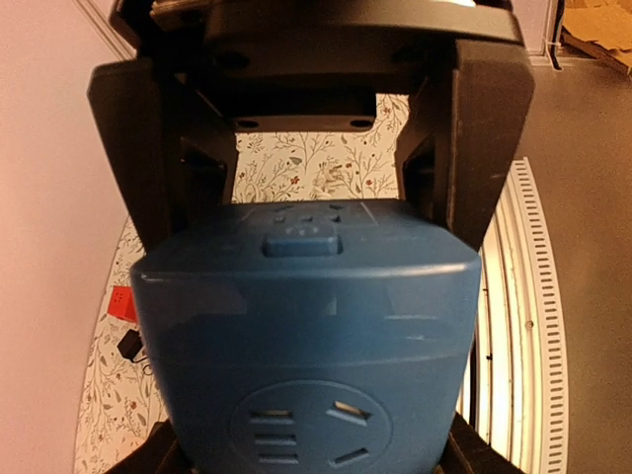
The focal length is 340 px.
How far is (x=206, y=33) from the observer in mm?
58

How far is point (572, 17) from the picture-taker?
58.3cm

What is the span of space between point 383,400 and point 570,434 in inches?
18.20

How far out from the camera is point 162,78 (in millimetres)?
61

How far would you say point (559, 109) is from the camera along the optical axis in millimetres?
516

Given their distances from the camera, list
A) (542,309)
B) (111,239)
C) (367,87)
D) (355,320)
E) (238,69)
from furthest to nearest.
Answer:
1. (111,239)
2. (542,309)
3. (367,87)
4. (238,69)
5. (355,320)

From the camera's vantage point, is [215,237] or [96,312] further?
[96,312]

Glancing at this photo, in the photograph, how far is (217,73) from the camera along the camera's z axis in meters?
0.074

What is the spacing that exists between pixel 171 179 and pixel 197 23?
3.6cm

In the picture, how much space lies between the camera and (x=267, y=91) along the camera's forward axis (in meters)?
0.102

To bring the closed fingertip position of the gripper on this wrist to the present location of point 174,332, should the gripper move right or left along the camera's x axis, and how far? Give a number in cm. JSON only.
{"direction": "left", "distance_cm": 2.4}

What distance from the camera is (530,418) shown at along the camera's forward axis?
0.324 m

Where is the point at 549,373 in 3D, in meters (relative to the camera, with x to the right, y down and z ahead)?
(0.312, 0.187, 0.341)

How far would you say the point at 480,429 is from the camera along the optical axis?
0.342 metres

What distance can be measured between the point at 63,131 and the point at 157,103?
29.28 inches

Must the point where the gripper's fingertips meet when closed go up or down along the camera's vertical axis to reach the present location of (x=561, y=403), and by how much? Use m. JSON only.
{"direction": "down", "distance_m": 0.171}

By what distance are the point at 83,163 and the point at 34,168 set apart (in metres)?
0.132

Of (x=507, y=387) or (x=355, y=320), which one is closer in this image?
(x=355, y=320)

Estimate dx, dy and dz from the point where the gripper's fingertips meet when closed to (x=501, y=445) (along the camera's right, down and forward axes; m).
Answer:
(0.239, 0.219, 0.229)

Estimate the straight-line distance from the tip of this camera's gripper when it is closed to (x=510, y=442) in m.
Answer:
0.401

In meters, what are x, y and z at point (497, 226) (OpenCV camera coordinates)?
(0.283, -0.008, 0.465)

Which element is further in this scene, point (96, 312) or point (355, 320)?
point (96, 312)

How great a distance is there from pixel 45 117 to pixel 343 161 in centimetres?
62.9

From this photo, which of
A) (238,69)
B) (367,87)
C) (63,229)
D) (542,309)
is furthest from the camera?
(63,229)

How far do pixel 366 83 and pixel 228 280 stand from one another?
2.93 inches

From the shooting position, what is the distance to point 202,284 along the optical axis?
4.9cm

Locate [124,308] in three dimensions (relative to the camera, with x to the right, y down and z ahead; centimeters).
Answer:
(-34.6, 14.1, 54.3)
